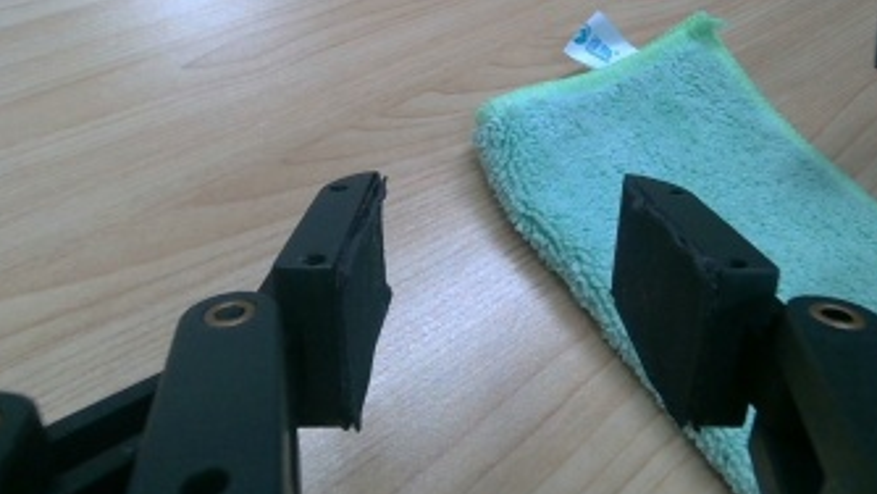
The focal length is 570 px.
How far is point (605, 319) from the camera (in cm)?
17.0
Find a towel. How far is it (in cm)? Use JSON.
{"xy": [749, 177], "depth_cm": 20.7}
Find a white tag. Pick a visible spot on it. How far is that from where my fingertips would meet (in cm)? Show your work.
Where the fingertips would meet: at (516, 261), depth ≈ 11.2 cm
White tag: at (599, 40), depth ≈ 22.3 cm
Forward = object depth - fingertip depth = 22.3 - 11.2 = 11.1 cm
Right of the fingertips ≈ 4.3 cm
Down from the fingertips ≈ -8.0 cm
Straight-line distance = sqrt(forward^2 + right^2 + down^2) = sqrt(11.1^2 + 4.3^2 + (-8.0)^2) = 14.3 cm
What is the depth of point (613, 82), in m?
0.21
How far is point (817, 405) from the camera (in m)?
0.06
